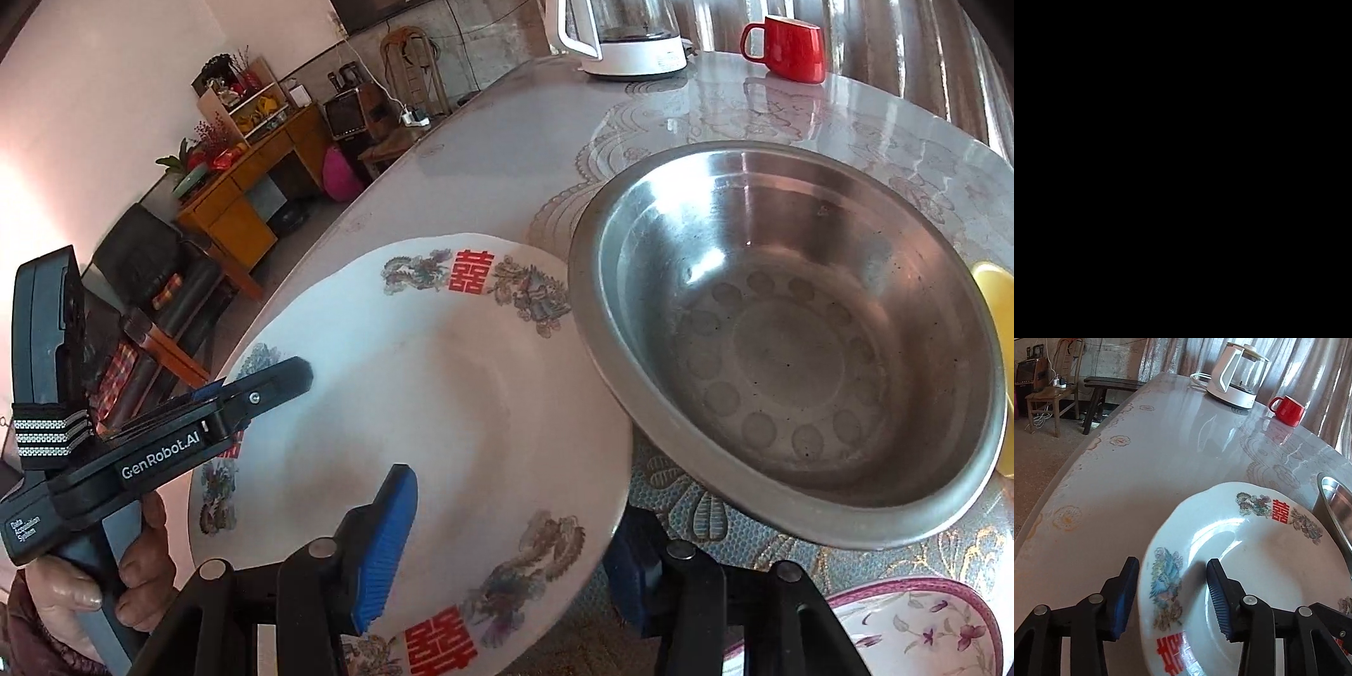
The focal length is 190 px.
Based on this photo, what's the distance between the white kettle near 1239,378 and the red mug near 1287,409? Answer in a sentence.
The direct distance between the white kettle near 1239,378 and the red mug near 1287,409 works out to 8.8 in.

Quick one: depth of the red mug near 1287,409? Answer in a sentence.
Relative to the camera, the red mug near 1287,409 sits at a depth of 19.2 in.

Is distance camera to the white kettle near 1239,378 smaller than 7 in? True or false?
False.

